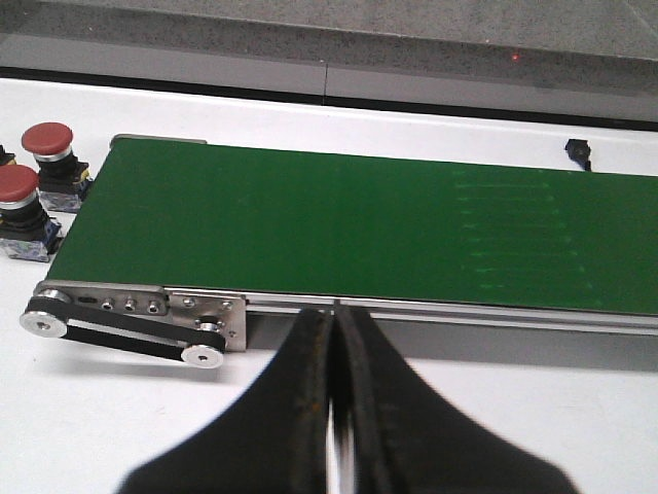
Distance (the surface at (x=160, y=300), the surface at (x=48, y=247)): 15 cm
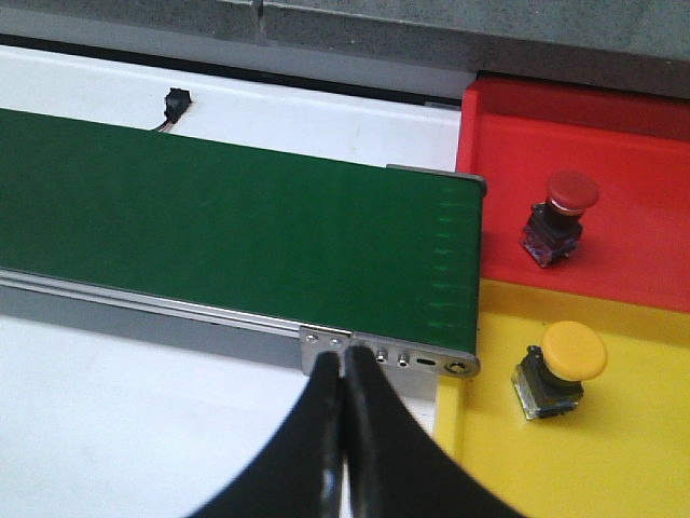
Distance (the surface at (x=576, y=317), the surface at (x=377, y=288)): 16 cm
